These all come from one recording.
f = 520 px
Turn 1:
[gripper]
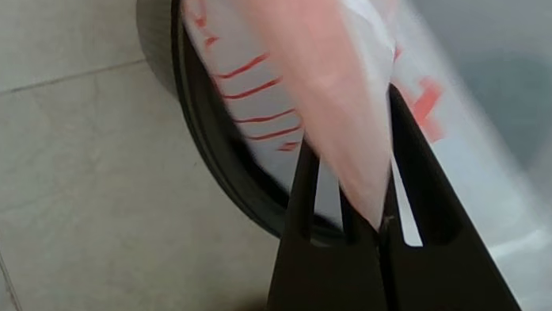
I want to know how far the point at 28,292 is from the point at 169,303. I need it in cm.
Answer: 13.4 cm.
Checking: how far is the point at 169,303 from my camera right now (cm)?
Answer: 55.2 cm.
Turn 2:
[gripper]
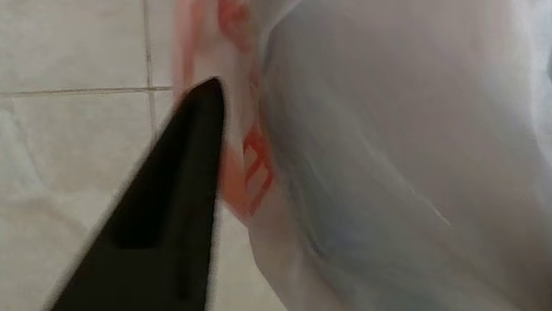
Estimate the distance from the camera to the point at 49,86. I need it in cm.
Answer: 34.9 cm.
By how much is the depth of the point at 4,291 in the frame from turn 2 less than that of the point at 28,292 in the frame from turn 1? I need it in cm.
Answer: 9.4 cm.
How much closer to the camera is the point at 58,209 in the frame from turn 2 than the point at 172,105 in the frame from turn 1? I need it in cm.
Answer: 11.9 cm.
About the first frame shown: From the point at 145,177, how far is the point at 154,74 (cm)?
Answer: 10.0 cm.
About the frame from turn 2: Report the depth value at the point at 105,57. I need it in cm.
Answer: 35.0 cm.
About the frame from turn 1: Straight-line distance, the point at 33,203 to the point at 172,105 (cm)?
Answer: 14.7 cm.
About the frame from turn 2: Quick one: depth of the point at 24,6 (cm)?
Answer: 32.8 cm.
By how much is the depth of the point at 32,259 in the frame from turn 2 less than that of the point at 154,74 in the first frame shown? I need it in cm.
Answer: 9.3 cm.
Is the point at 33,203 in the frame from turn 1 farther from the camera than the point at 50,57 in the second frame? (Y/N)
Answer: Y.
